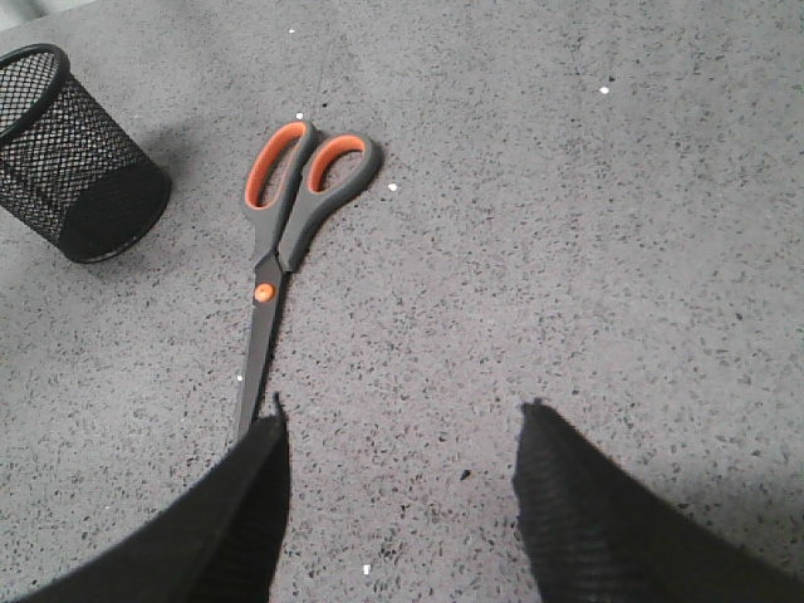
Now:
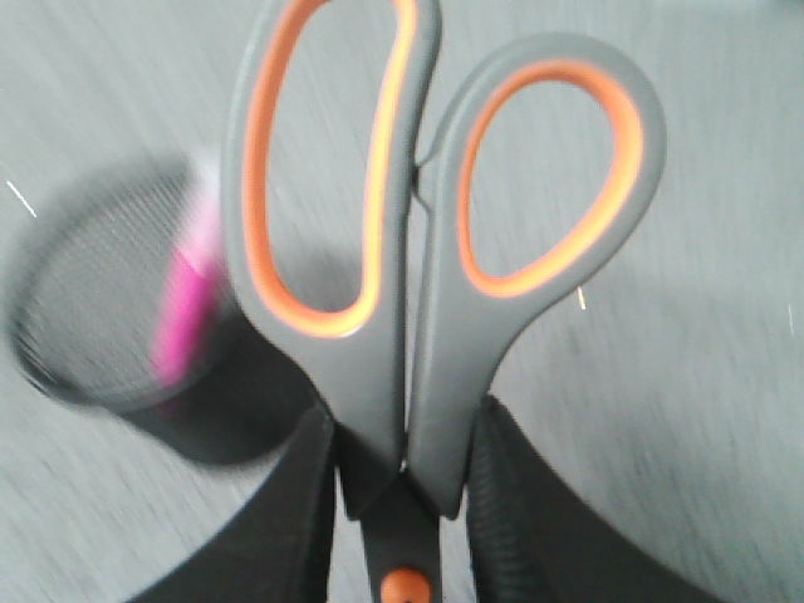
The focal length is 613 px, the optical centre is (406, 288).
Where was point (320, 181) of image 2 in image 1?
[154, 85]
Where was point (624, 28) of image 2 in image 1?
out of view
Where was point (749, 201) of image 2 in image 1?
out of view
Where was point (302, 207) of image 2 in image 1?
[143, 104]
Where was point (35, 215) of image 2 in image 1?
out of view
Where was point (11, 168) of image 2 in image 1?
out of view
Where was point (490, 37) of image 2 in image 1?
out of view
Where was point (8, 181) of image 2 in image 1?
out of view
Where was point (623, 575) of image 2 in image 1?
on the gripper
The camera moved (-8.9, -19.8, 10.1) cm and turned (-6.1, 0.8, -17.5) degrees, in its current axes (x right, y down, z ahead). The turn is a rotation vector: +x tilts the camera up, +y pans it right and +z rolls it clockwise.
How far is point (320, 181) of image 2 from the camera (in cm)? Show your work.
Same point in image 1: (154, 85)
Lens distortion: small
With the camera's turn undone = (154, 85) rotated by (6.1, -0.8, 17.5) degrees = (218, -64)
Disparity in y = -64 - 181 = -245 px
Pixels from centre = -64 - 288 = -352 px
Depth = (focal length · move down - pixels from centre · move ahead) / disparity = (613 · (-19.8) - (-352) · 10.1) / (-245) = (-12137.4 - (-3555.2)) / (-245) = -8582.2 / (-245) = 35.0 cm
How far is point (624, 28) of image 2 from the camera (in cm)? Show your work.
Same point in image 1: out of view, so can't triangulate
Estimated depth ≈ 38.3 cm
